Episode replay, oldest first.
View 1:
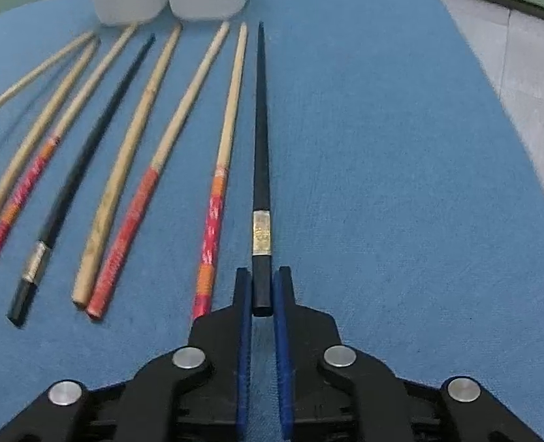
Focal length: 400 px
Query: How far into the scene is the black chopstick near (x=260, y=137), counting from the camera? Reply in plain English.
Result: Its depth is about 0.195 meters.
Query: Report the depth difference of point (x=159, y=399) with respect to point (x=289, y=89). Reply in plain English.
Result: I'd say -0.163 meters.
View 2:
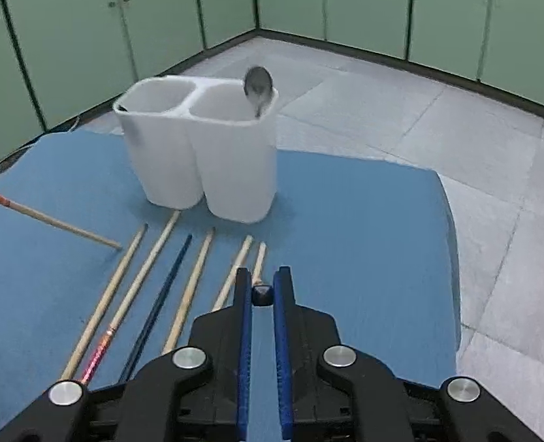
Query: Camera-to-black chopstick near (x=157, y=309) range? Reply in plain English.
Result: Roughly 0.330 meters.
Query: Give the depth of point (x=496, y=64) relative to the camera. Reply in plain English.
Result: Its depth is about 1.436 meters.
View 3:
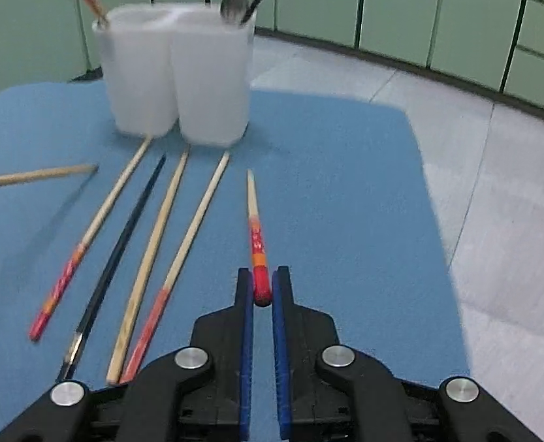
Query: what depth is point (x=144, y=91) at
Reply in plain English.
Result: Its depth is about 0.354 meters.
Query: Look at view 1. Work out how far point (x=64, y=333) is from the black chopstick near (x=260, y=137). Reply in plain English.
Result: Best guess: 0.129 meters.
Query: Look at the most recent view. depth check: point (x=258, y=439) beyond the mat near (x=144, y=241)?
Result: no
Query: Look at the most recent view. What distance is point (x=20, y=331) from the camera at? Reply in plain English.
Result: It's 0.228 meters away.
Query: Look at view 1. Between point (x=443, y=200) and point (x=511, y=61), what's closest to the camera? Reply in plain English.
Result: The closer one is point (x=443, y=200).
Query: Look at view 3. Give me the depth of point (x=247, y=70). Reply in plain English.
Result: Point (x=247, y=70) sits about 0.343 meters away.
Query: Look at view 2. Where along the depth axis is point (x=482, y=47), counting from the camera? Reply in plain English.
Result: Approximately 1.431 meters.
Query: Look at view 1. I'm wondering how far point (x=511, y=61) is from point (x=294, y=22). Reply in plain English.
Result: approx 1.180 meters
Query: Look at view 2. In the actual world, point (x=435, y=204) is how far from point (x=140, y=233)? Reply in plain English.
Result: 0.311 meters or so.
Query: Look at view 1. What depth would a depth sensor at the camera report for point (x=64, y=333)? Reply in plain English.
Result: Close to 0.146 meters.
